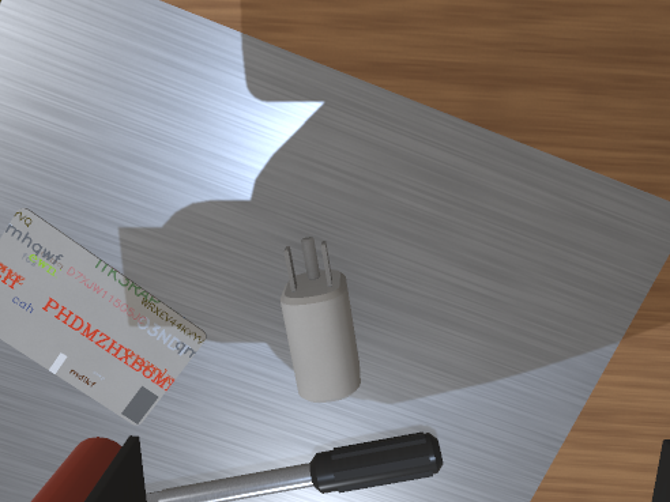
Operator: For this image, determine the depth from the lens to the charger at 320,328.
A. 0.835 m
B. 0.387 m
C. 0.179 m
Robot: C
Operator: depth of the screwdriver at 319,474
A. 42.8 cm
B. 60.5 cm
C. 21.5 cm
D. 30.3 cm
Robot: C
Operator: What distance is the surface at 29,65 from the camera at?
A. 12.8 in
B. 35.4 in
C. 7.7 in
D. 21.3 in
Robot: C
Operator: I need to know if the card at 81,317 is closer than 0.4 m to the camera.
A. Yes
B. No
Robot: A
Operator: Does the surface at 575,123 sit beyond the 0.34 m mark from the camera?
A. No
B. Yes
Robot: A
